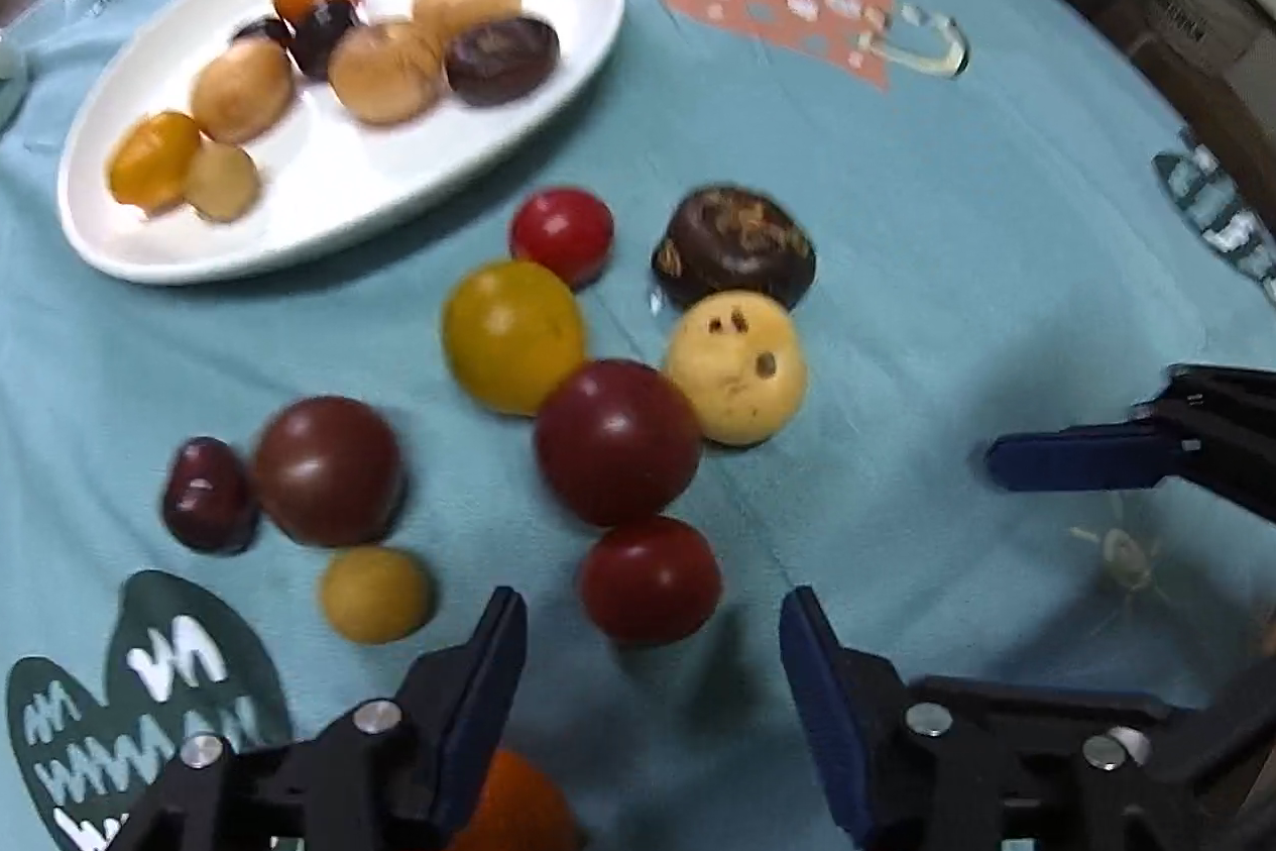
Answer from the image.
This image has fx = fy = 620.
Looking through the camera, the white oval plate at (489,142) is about 0.16 metres away.
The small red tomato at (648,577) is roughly 0.03 metres across.
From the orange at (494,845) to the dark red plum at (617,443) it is 0.09 metres.
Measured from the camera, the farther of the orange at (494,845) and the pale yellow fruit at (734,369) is the pale yellow fruit.
